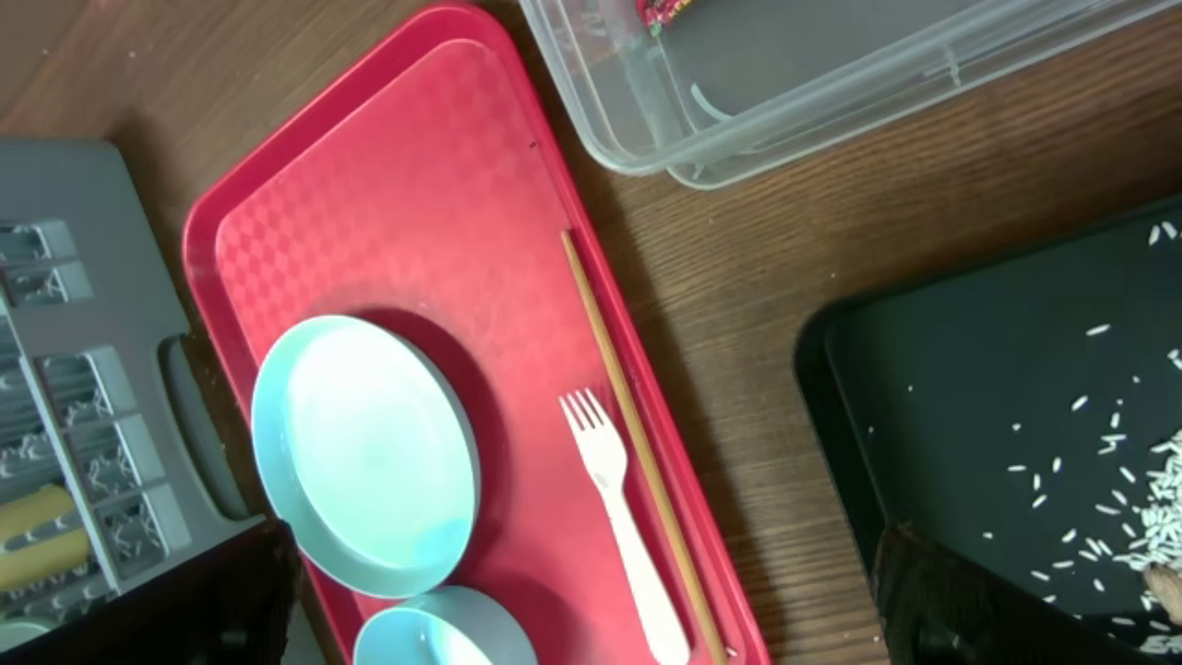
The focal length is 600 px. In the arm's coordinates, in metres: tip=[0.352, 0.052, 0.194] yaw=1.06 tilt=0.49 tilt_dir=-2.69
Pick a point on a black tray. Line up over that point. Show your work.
Black tray: pixel (946, 359)
Going straight down, the gripper lands at: (763, 343)
Gap right in the image ≈ 0.075 m
Gap up in the image ≈ -0.001 m
Image right, in the arm's axes = (cos(yaw), sin(yaw)) = (cos(1.06), sin(1.06)) = (0.489, 0.872)
Image up, in the arm's axes = (-sin(yaw), cos(yaw)) = (-0.872, 0.489)
Move = gap right × image right + gap up × image up = 0.075 × (0.489, 0.872) + (-0.001) × (-0.872, 0.489) = (0.038, 0.065) m
Target = tip + move = (0.352, 0.052) + (0.038, 0.065) = (0.390, 0.117) m
Length of the move = √(0.038² + 0.065²) = 0.075 m
Lined up already (within 0.02 m)? 0.075 ≥ 0.02, so no
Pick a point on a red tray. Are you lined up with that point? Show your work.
Red tray: pixel (388, 218)
Going straight down, the gripper lands at: (763, 343)
Gap right in the image ≈ -0.219 m
Gap up in the image ≈ 0.059 m
Image right, in the arm's axes = (cos(yaw), sin(yaw)) = (cos(1.06), sin(1.06)) = (0.489, 0.872)
Image up, in the arm's axes = (-sin(yaw), cos(yaw)) = (-0.872, 0.489)
Move = gap right × image right + gap up × image up = -0.219 × (0.489, 0.872) + 0.059 × (-0.872, 0.489) = (-0.159, -0.162) m
Target = tip + move = (0.352, 0.052) + (-0.159, -0.162) = (0.193, -0.110) m
Length of the move = √((-0.159)² + (-0.162)²) = 0.227 m
Lined up (within 0.02 m)? 0.227 ≥ 0.02, so no
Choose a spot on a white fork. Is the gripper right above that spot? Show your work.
White fork: pixel (597, 436)
Going straight down, the gripper lands at: (763, 343)
Gap right in the image ≈ -0.081 m
Gap up in the image ≈ -0.056 m
Image right, in the arm's axes = (cos(yaw), sin(yaw)) = (cos(1.06), sin(1.06)) = (0.489, 0.872)
Image up, in the arm's axes = (-sin(yaw), cos(yaw)) = (-0.872, 0.489)
Move = gap right × image right + gap up × image up = -0.081 × (0.489, 0.872) + (-0.056) × (-0.872, 0.489) = (0.009, -0.098) m
Target = tip + move = (0.352, 0.052) + (0.009, -0.098) = (0.361, -0.046) m
Length of the move = √(0.009² + (-0.098)²) = 0.098 m
Lined up (within 0.02 m)? 0.098 ≥ 0.02, so no
